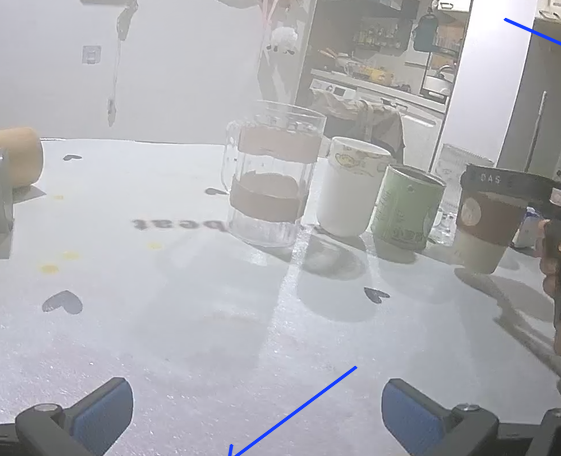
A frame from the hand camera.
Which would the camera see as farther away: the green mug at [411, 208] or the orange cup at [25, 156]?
The green mug, it's more distant.

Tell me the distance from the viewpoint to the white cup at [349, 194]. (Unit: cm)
44.5 centimetres from the camera.

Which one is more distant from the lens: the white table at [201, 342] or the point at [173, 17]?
The point at [173, 17] lies farther out.

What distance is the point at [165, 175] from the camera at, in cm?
54.7 centimetres, roughly.

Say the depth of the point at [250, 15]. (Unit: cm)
Close to 123.1 centimetres.

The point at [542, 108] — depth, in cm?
The camera is 164.2 centimetres from the point at [542, 108].

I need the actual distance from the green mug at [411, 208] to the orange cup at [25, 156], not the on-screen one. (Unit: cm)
I'd say 42.6 centimetres.

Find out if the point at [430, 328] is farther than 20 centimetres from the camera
Yes.

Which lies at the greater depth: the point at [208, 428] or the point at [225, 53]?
Farther: the point at [225, 53]

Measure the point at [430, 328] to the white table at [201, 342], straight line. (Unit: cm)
Just about 18.9 centimetres.

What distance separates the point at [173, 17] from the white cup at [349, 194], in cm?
Straight line: 100.0 centimetres.

